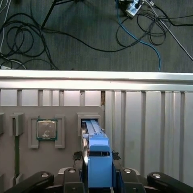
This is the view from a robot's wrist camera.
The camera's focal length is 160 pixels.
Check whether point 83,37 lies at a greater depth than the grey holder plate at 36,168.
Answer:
yes
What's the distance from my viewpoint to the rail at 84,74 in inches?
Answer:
11.9
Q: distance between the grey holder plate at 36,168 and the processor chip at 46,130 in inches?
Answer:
3.1
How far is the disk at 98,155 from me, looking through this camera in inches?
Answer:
5.3
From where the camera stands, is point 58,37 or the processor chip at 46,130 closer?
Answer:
processor chip at 46,130
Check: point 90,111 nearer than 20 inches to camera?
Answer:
yes
